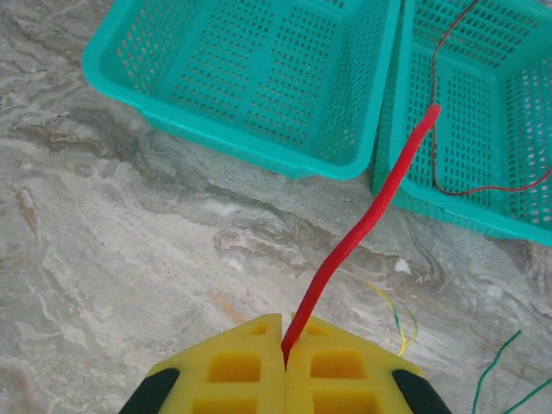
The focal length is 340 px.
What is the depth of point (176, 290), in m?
0.338
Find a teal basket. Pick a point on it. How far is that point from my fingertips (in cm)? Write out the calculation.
Where the fingertips would meet: pixel (284, 334), depth ~ 9.3 cm
Teal basket: pixel (272, 84), depth ~ 43.7 cm
Ahead = object depth - fingertip depth = 43.7 - 9.3 = 34.4 cm
Right of the fingertips ~ -1.1 cm
Down from the fingertips ~ -19.5 cm
Total distance = sqrt(ahead**2 + right**2 + down**2) = sqrt(34.4**2 + (-1.1)**2 + (-19.5)**2) = 39.6 cm
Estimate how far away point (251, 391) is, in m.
0.058
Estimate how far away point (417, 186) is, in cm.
31.8
